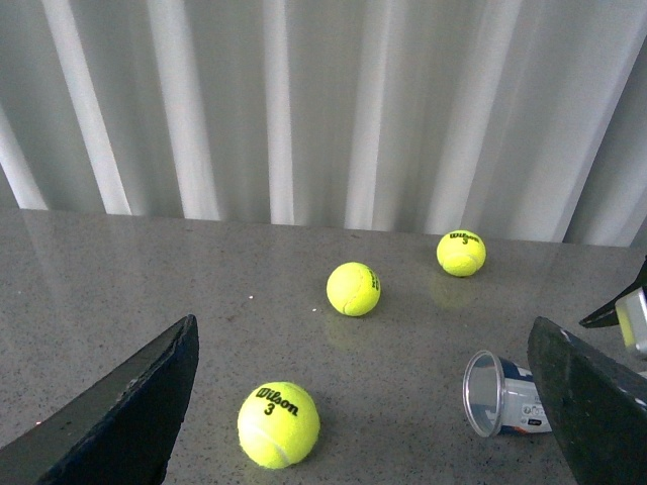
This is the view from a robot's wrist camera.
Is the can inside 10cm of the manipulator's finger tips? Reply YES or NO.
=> NO
